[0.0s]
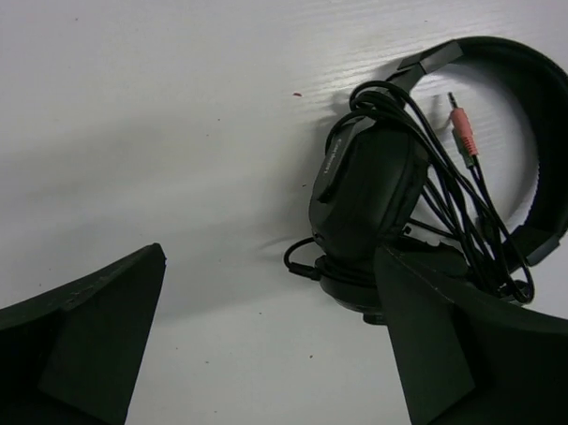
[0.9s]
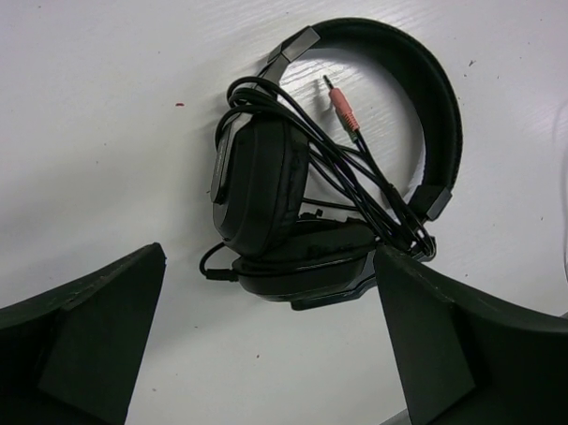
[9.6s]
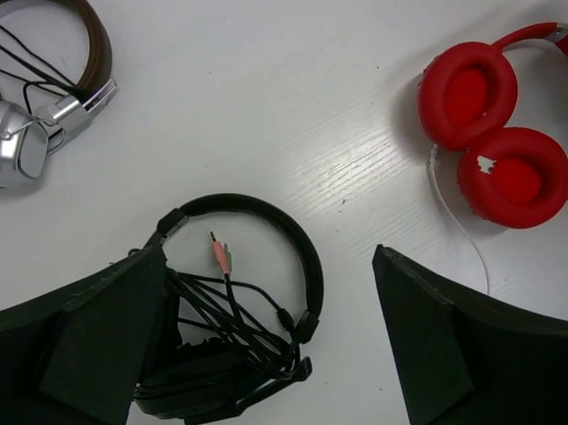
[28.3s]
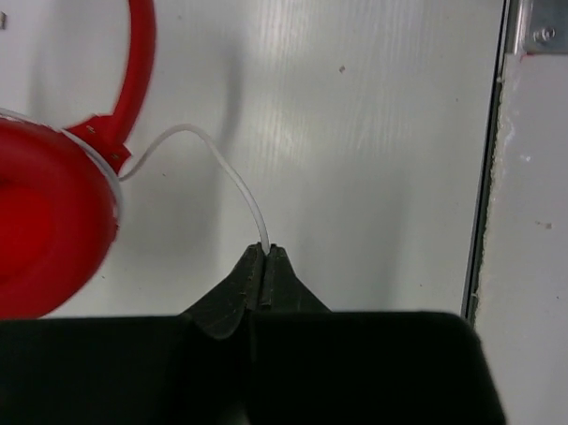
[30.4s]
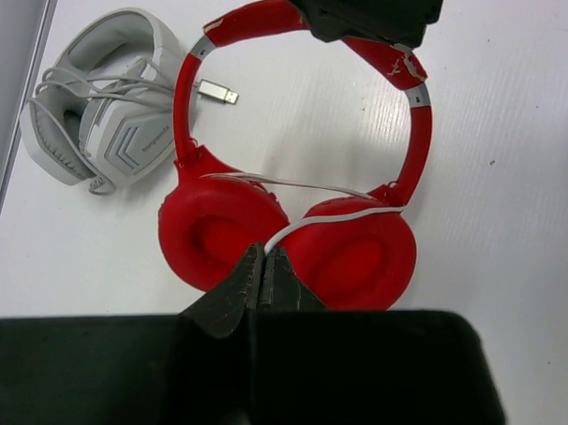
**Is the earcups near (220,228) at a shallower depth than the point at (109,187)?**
yep

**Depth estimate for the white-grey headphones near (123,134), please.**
about 36.0 cm

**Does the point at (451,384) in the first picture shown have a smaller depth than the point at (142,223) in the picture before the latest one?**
yep

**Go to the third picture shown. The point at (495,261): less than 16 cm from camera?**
nope

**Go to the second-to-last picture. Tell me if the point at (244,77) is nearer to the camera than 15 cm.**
nope

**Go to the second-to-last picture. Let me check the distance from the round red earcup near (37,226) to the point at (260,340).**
about 14.2 cm

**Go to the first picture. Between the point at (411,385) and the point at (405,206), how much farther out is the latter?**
about 8.3 cm

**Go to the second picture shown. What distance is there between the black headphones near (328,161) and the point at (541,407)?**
about 17.2 cm

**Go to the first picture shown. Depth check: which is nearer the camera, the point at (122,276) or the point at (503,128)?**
the point at (122,276)

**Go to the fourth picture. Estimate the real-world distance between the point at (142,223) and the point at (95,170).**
about 16.9 cm

